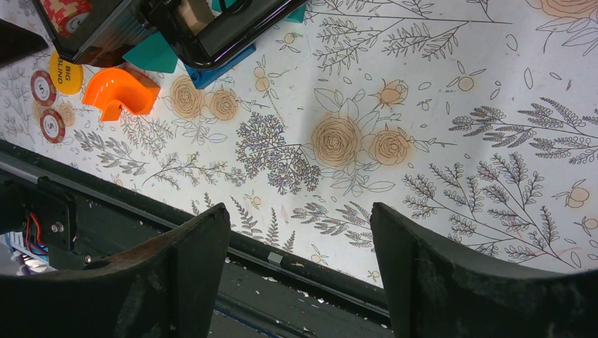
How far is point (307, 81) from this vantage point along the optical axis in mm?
239

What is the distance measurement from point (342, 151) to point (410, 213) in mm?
70

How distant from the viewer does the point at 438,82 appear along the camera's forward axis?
207 mm

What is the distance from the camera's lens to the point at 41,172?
394 mm

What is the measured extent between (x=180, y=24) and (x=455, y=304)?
244 mm

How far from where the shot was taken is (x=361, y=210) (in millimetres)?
244

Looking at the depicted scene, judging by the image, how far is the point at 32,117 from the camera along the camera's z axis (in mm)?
369

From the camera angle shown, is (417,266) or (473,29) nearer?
(417,266)

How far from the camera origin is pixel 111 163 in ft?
1.101

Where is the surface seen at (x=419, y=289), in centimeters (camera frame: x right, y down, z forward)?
(3.4, 3.4, 8.8)

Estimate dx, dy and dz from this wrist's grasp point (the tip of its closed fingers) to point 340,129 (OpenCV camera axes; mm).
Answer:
(31, -52, 88)

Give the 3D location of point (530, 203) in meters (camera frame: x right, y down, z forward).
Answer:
(0.153, 0.021, 0.201)

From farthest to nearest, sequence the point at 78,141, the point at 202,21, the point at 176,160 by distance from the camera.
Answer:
the point at 78,141 > the point at 176,160 > the point at 202,21

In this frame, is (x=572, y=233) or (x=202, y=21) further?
(x=202, y=21)

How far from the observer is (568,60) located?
180mm

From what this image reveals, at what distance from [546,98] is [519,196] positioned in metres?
0.064

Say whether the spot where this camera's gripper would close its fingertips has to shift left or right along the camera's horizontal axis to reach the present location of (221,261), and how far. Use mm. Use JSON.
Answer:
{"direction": "left", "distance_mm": 35}

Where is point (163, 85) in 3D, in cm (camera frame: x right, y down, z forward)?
(-13.2, -8.3, 29.0)

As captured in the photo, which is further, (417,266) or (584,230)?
(584,230)

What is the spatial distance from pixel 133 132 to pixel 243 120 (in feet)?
0.438

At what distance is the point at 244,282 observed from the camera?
0.300m

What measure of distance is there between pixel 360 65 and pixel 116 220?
31.6 centimetres

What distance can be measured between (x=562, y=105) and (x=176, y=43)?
262 mm

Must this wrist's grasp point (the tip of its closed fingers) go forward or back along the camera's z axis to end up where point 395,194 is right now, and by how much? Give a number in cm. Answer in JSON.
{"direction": "forward", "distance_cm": 8.2}

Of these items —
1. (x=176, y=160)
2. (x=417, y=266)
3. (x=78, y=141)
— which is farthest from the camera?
(x=78, y=141)

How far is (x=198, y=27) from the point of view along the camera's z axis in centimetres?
22.7

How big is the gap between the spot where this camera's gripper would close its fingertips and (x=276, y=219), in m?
0.129
